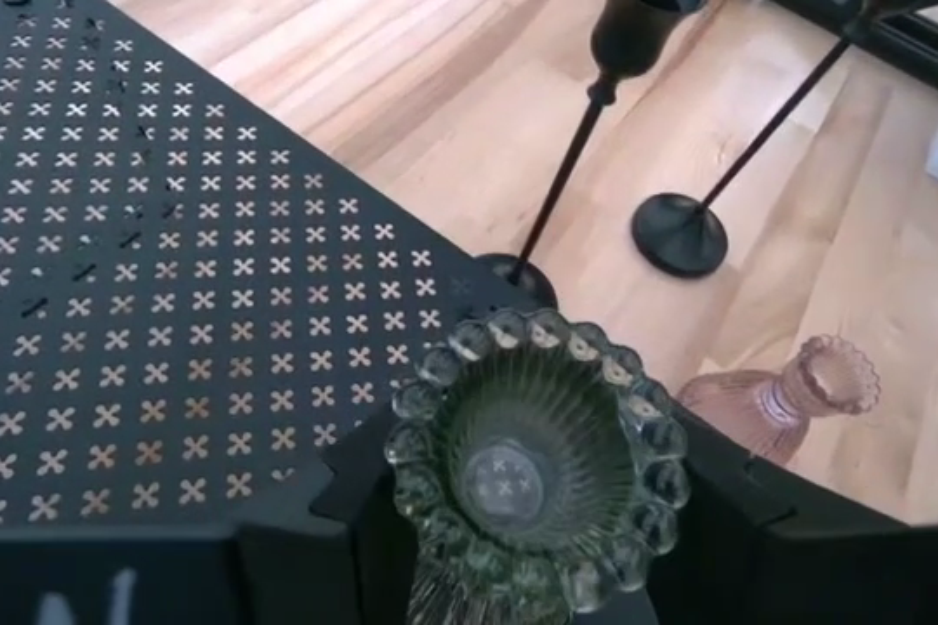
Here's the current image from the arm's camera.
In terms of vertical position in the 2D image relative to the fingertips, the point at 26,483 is further down.
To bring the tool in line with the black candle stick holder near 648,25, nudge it right.
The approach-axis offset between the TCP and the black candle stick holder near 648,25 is 90mm.
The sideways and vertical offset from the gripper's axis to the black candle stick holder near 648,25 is 43mm right and 81mm up.
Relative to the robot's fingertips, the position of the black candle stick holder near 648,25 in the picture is higher.
